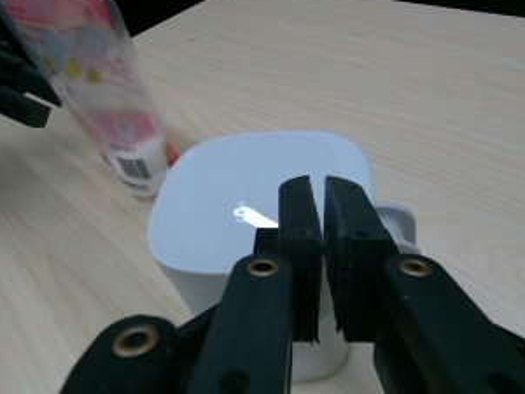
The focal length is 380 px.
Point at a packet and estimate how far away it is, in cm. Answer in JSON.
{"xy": [62, 18], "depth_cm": 21.0}
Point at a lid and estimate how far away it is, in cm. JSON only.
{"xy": [216, 197], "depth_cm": 15.9}
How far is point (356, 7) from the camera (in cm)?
54.0
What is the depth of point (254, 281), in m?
0.069
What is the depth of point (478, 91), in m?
0.358
